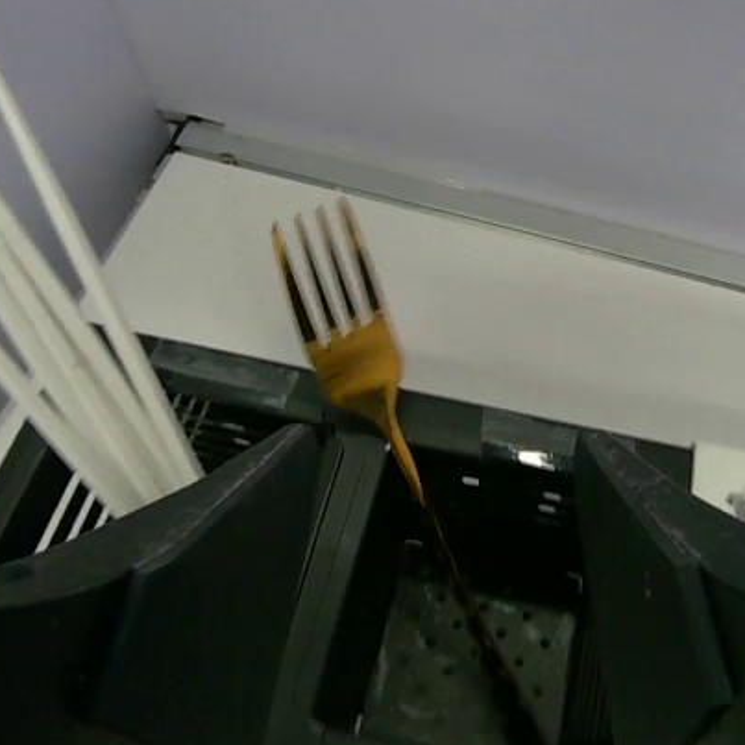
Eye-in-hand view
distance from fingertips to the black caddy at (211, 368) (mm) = 93
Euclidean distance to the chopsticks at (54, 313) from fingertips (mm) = 119
